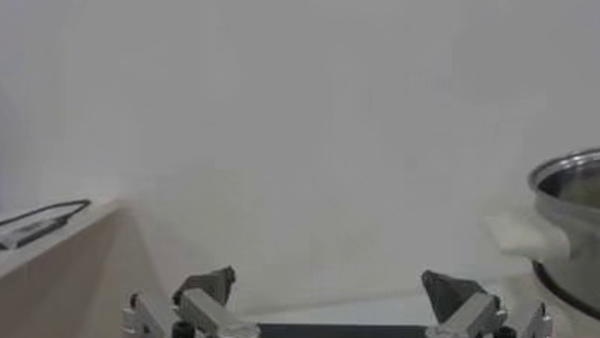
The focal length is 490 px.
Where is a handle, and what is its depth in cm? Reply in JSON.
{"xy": [528, 237], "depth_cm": 34.9}
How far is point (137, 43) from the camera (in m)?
0.703
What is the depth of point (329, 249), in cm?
71.7
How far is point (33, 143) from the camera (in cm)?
73.5
